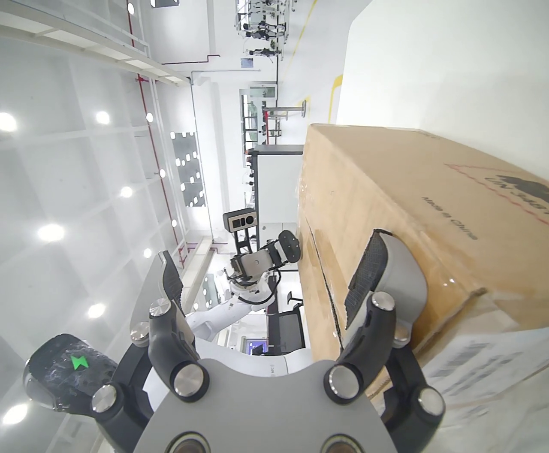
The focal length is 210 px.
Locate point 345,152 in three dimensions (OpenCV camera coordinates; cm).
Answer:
(5.8, -6.0, 17.3)

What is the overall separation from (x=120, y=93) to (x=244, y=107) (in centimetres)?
279.4

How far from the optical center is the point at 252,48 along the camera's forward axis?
4621mm

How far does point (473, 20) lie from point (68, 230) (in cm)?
513.7

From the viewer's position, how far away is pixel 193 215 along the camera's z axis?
22.180 ft

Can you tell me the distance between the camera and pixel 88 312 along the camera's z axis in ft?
12.707

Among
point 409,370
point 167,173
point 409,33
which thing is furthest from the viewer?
point 167,173

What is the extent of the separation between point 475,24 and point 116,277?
5.808 metres

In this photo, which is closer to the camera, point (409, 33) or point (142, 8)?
point (409, 33)

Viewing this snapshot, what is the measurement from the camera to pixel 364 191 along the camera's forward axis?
0.138 metres

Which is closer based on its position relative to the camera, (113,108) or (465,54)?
(465,54)

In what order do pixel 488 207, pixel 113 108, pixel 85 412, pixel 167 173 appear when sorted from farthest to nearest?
1. pixel 167 173
2. pixel 113 108
3. pixel 85 412
4. pixel 488 207

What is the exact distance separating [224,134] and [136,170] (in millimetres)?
2367

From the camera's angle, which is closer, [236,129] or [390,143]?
[390,143]

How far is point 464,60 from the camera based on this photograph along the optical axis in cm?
21.7

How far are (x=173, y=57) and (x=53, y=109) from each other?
3.009 metres

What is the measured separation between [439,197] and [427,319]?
7.7 cm

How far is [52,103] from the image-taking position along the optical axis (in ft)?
10.417

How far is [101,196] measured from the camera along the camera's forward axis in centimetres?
418.4

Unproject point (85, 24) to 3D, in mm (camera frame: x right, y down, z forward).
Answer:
(-3486, -3687, 3349)

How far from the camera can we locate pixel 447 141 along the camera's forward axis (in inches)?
9.71

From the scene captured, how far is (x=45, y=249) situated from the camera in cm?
323.2

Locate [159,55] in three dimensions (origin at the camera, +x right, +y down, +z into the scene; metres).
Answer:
(-2.871, -4.202, 4.898)
